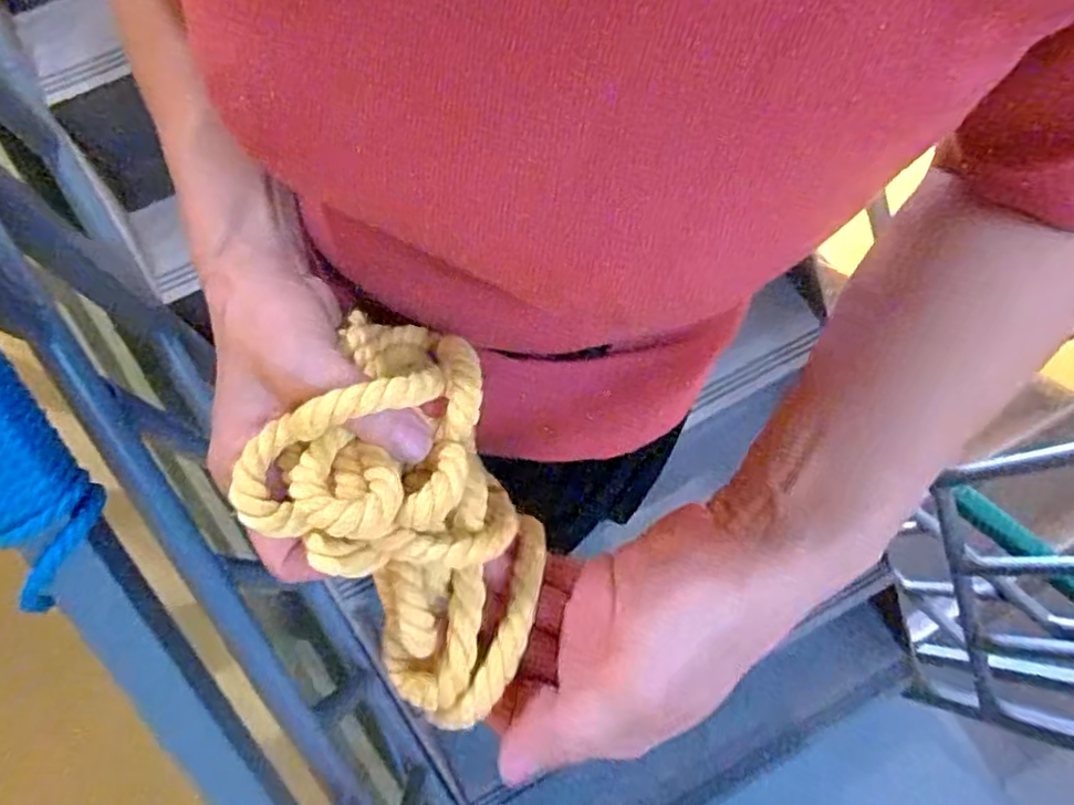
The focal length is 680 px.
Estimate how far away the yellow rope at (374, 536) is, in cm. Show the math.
Endpoints: (276, 418), (514, 679)
True size ≈ 13.8 cm
Apparent size = √((514 − 276)² + (679 − 418)²) = 353 px
Distance = focal length × true size ÷ apparent size = 680 × 13.8 ÷ 353 = 26.6 cm
